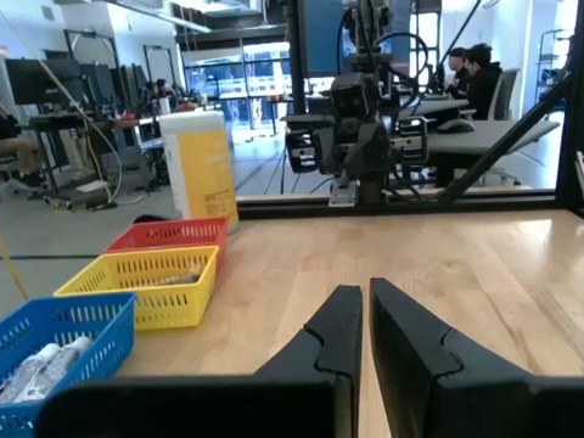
I need to know if point (207, 69) is closer than 7 feet to the camera.
Nope
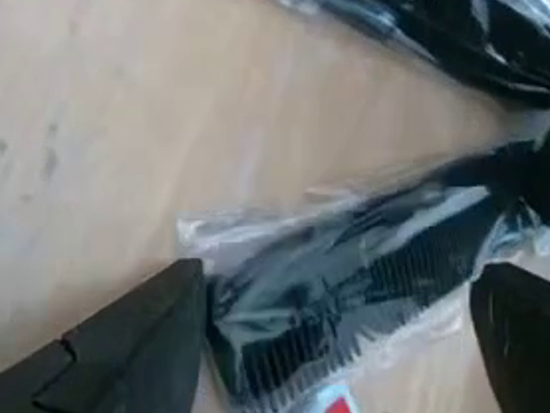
I need to know if point (412, 410) is closer than 0.22 feet to the camera.
Nope
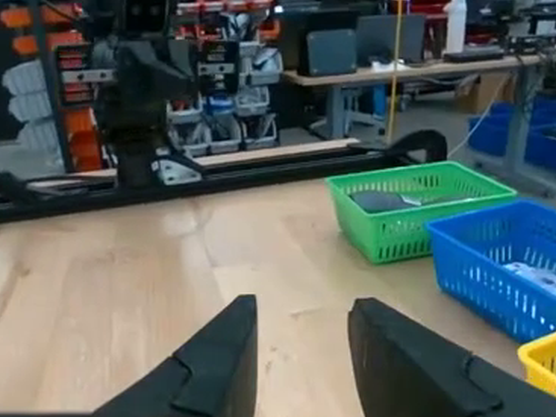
I need to know if point (318, 81) is closer than 10 feet to the camera.
Yep
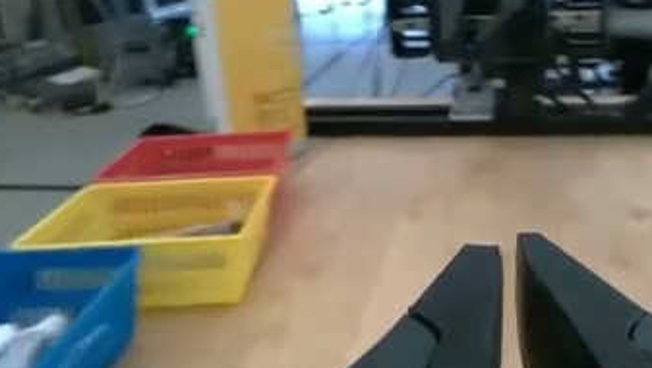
I need to know if point (312, 138) is closer than 1.3 feet to the camera.
Nope
